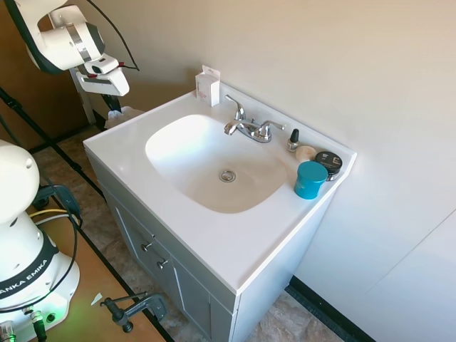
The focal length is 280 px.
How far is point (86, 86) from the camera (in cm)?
93.9
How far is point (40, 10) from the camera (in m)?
0.559
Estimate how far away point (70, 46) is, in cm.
70.8
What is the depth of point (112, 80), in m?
0.838
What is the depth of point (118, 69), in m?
0.856
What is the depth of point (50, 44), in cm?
69.3
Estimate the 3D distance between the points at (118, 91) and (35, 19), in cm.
30.3
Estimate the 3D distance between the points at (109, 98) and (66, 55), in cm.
22.7
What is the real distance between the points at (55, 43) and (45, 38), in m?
0.024
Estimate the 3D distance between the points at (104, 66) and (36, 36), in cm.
20.3
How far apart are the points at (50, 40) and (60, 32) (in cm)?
3.4
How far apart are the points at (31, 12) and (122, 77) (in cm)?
31.3
